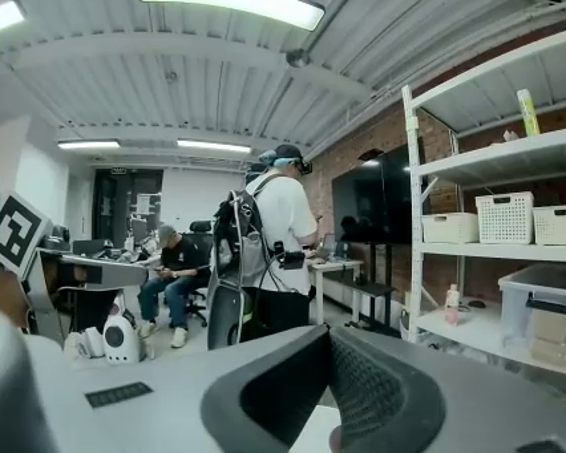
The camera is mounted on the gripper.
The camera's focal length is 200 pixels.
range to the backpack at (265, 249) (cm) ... 93.0
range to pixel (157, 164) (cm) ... 442.7
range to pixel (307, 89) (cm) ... 230.2
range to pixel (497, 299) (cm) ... 79.7
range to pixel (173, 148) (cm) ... 396.9
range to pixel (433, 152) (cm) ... 133.9
